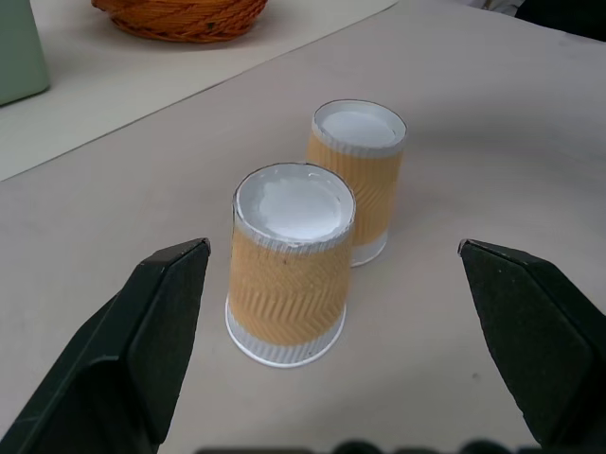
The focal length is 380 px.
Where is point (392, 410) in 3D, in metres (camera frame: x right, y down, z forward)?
(0.043, 0.086, 0.175)

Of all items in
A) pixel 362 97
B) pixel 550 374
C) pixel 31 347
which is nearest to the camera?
pixel 550 374

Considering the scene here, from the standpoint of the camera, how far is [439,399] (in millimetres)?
179

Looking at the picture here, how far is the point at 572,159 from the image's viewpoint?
0.339 meters

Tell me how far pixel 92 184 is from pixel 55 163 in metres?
0.042

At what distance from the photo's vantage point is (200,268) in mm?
94

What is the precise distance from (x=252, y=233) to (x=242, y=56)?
0.357m

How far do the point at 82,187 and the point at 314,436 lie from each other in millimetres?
225

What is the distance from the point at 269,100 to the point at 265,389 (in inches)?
11.03

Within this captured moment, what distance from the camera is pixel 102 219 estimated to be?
24.5 centimetres

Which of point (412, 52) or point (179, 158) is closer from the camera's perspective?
point (179, 158)

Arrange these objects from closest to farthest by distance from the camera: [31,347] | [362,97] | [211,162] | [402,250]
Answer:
[31,347] → [402,250] → [211,162] → [362,97]

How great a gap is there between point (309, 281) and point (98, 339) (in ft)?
0.317

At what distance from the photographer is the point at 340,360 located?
19.1 cm

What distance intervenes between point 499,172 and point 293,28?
13.61 inches

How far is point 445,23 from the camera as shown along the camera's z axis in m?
0.583

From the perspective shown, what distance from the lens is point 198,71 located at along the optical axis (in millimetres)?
397

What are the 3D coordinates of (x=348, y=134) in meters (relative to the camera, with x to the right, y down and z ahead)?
(0.025, -0.050, 0.200)

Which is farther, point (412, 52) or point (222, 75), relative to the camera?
point (412, 52)

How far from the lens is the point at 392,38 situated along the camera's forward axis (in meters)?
0.516

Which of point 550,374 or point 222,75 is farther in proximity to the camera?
point 222,75

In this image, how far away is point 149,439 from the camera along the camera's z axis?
0.070 metres

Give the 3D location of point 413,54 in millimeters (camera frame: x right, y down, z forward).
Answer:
(144, -227, 481)
